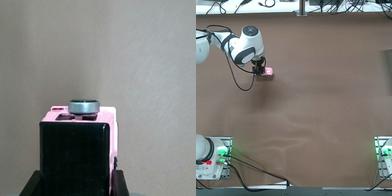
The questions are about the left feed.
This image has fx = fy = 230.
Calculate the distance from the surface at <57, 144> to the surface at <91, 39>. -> 4.8 inches
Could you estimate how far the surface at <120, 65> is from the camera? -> 8.7 inches
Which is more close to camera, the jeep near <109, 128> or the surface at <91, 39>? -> the jeep near <109, 128>
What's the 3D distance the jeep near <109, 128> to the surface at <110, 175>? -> 1.4 inches
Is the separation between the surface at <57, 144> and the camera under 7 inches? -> yes
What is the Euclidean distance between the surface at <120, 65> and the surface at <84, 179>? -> 4.8 inches
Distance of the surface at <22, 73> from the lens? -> 8.6 inches
